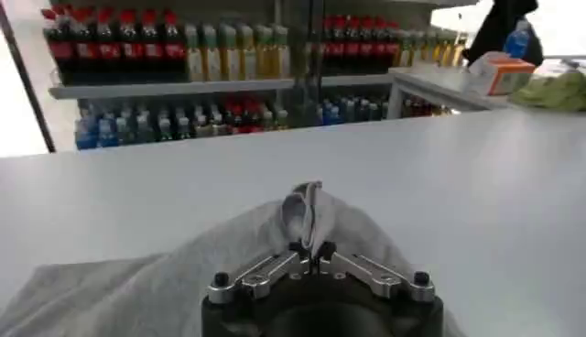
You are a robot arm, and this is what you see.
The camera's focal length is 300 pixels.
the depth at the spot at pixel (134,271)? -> It's 26.4 cm away.
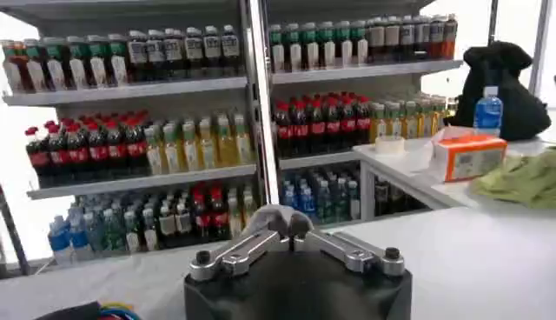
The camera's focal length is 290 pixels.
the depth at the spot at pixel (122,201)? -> It's 131.3 cm away.
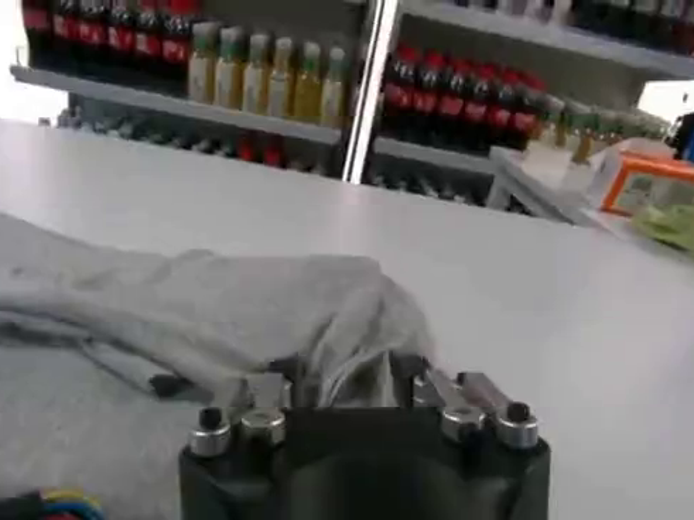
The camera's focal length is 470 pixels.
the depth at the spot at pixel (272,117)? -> It's 128.1 cm away.
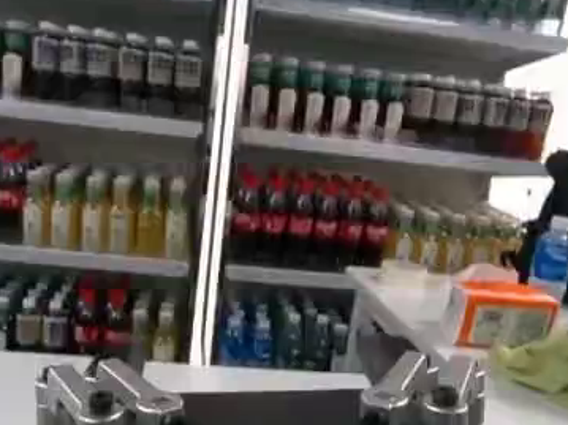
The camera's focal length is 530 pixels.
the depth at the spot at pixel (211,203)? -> It's 122.1 cm away.
